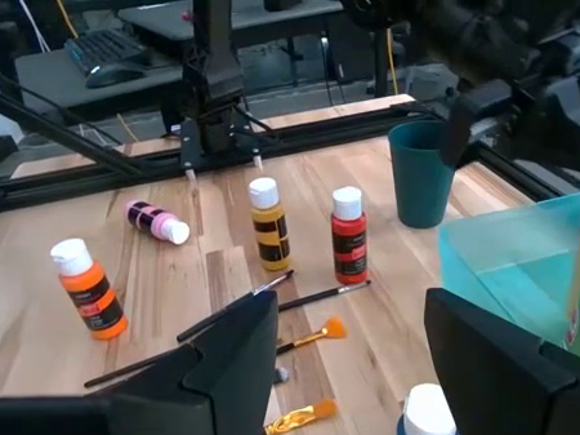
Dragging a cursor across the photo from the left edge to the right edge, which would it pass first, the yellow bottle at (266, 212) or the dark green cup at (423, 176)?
the yellow bottle
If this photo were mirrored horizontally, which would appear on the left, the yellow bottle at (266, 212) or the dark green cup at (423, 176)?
the dark green cup
